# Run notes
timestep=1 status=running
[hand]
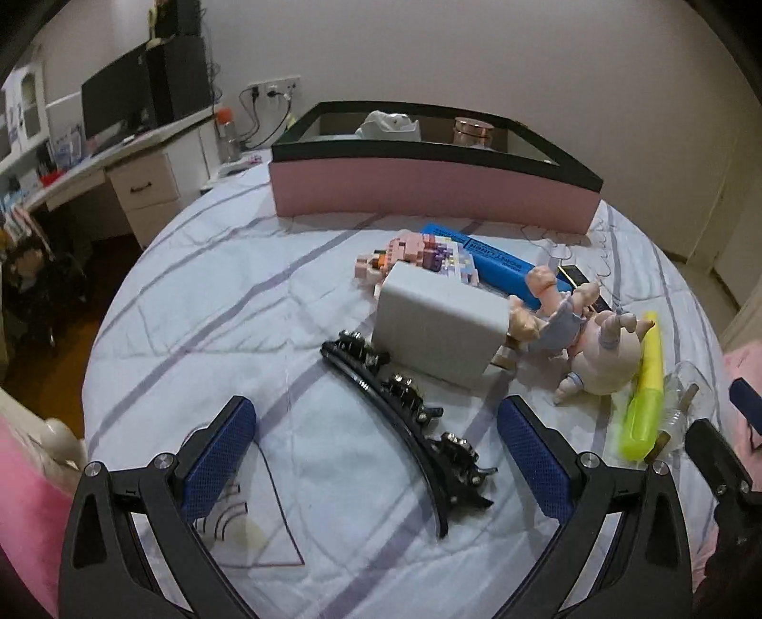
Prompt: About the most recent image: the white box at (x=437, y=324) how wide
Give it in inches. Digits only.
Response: 1.9

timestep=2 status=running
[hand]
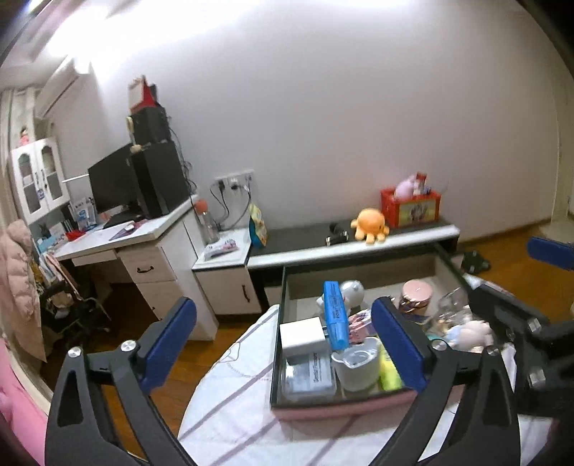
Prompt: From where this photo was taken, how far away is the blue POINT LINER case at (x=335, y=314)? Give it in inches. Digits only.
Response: 9.3

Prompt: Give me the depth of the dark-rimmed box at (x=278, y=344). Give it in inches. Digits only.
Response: 8.9

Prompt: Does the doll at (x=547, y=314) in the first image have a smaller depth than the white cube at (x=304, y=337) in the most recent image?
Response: Yes.

